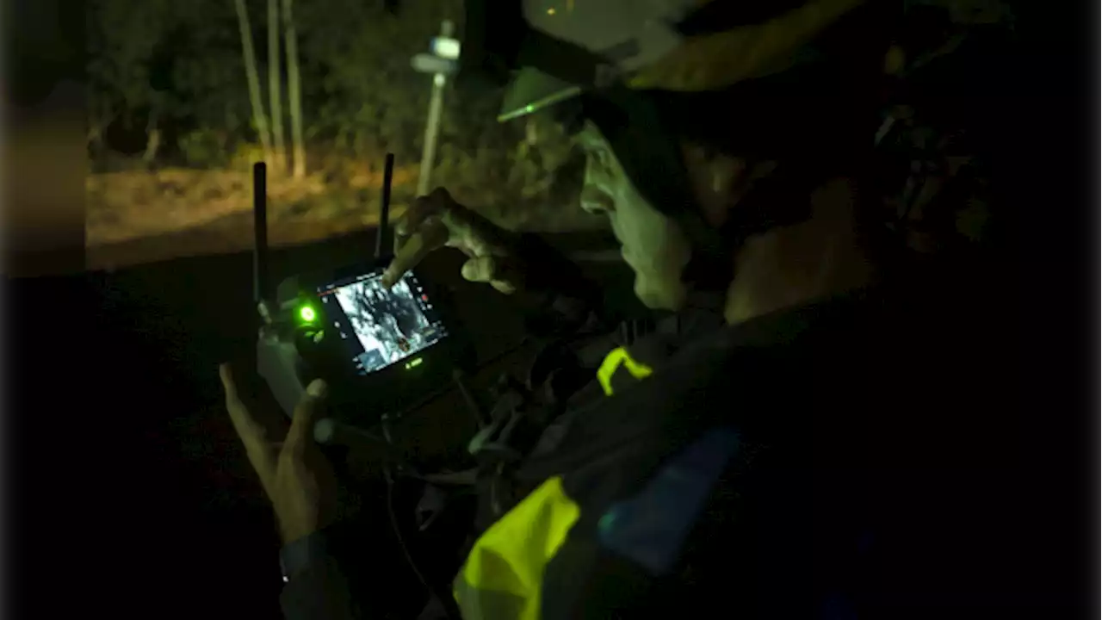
**quick q: the drone remote controller at (350, 331) farther from cam than the point at (1080, 292)? Reply YES or NO.**
YES

**What's the distance to the point at (825, 219) from the camera position (mm)?**
810

**Estimate the camera's range to the point at (917, 93). (Unit: mm)**
1253

**Is the point at (709, 520) more than 1600 mm from where the picture was taken? Reply YES or NO.**
NO

